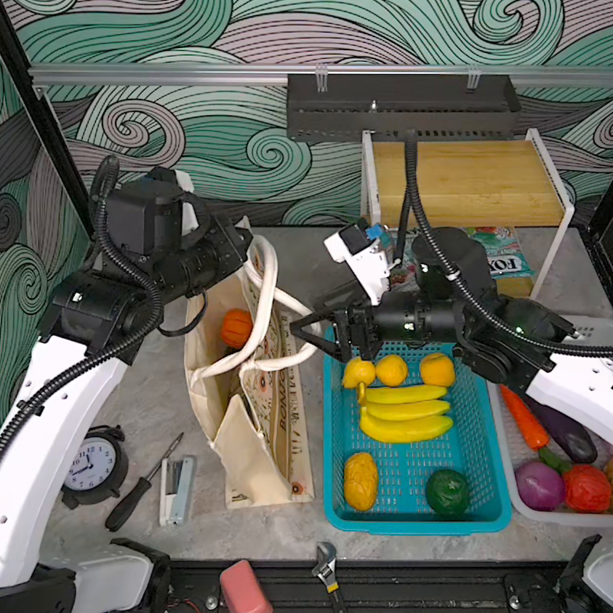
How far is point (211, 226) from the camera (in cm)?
58.7
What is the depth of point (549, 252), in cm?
83.0
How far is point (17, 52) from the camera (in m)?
0.93
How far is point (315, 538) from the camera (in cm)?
81.0
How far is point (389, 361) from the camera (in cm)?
96.0
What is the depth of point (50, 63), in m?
0.96
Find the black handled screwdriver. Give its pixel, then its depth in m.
(139, 490), 0.845 m
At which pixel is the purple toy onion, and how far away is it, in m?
(540, 486), 0.797 m
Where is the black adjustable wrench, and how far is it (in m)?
(326, 566), 0.775 m
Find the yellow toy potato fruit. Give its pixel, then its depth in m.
(361, 475), 0.823 m
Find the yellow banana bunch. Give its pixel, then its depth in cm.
(406, 413), 89.9 cm
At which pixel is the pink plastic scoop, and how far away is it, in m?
(248, 602), 0.732 m
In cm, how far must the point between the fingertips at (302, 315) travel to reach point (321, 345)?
6.2
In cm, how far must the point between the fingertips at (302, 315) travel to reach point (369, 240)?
13.6
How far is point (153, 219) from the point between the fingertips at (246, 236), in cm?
21.5
